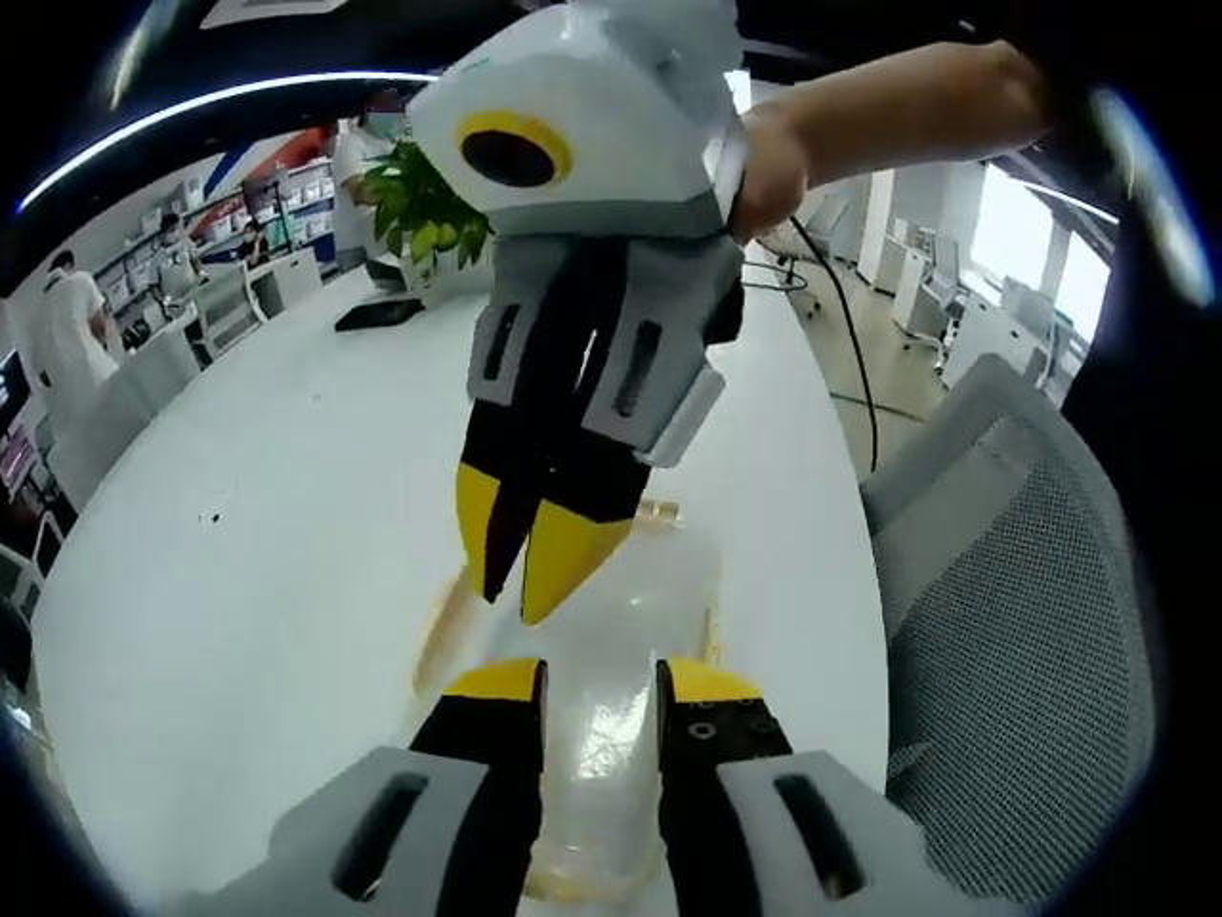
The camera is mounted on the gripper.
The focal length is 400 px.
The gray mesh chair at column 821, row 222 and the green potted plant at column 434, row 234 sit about 2817 mm from each other.
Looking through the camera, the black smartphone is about 581 mm away.
